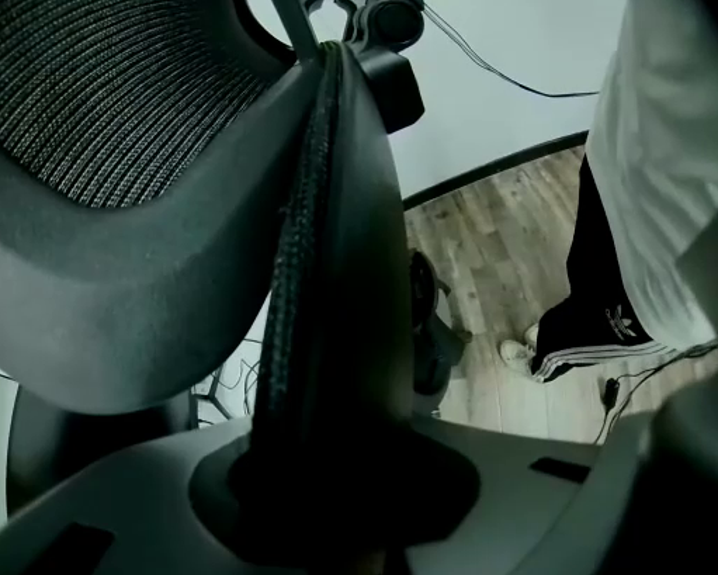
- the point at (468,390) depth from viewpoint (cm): 88.3
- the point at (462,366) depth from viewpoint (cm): 93.5
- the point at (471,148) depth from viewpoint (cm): 94.6
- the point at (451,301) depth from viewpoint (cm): 106.3
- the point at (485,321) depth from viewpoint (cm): 94.7
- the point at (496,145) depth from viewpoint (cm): 92.4
